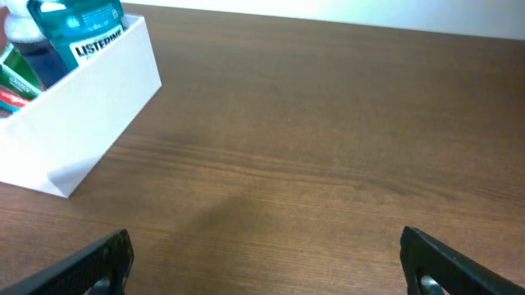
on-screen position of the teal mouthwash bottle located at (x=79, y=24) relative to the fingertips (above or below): above
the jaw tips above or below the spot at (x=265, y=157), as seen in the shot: below
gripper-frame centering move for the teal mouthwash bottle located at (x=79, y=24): left by 16.8 cm and up by 7.3 cm
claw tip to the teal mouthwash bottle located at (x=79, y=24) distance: 26.7 cm
